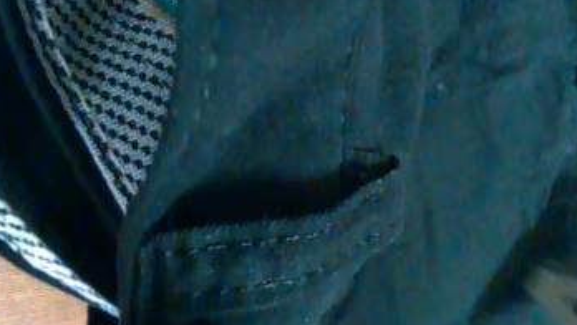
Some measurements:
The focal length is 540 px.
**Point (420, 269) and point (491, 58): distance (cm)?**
14.3 centimetres

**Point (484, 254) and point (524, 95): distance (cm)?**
11.0 centimetres

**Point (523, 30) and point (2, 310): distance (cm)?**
35.7 centimetres

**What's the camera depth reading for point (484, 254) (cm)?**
38.0 centimetres

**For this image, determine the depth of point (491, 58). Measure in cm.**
35.0 centimetres

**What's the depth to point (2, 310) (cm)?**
28.8 centimetres

